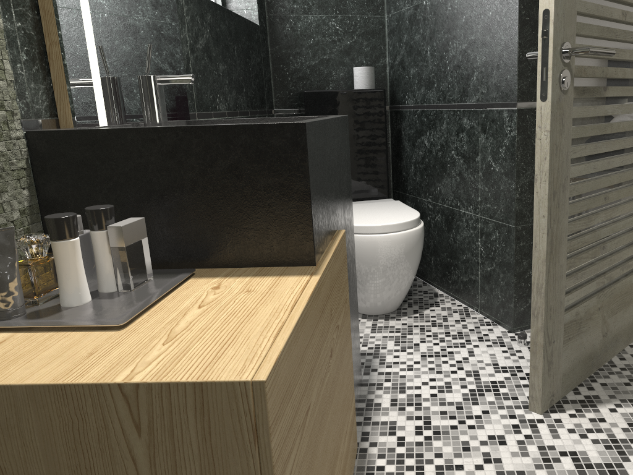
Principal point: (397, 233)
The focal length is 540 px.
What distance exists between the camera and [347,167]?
73.5 inches

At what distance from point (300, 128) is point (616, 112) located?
52.6 inches

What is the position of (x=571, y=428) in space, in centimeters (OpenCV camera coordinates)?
(59, 66, 182)

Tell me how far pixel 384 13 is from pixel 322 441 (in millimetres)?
2902

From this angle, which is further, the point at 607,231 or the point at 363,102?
the point at 363,102

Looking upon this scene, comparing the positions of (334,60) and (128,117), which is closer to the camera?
(128,117)

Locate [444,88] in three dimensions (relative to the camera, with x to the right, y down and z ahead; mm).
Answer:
(249, -772, 2872)

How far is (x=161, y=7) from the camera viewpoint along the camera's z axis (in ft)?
5.72

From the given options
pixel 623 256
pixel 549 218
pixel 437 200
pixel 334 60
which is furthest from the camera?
pixel 334 60

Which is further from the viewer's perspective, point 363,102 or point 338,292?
point 363,102

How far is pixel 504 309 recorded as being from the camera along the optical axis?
2.63 m

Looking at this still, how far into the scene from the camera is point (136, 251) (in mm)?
11163

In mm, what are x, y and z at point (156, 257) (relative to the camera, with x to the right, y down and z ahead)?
(-553, 55, 1239)

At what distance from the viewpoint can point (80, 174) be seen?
1.20 meters

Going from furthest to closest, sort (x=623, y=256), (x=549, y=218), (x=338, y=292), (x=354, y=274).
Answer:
(x=623, y=256) > (x=354, y=274) > (x=549, y=218) > (x=338, y=292)

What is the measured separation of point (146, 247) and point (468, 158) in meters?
4.51

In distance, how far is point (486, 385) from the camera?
83.6 inches

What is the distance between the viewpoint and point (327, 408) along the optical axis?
121cm

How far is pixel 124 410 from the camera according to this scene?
0.74 meters

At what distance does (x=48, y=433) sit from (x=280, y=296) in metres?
0.42

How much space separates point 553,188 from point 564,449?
83 centimetres

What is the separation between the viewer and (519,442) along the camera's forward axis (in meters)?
1.76

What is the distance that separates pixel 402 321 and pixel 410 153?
43.4 inches
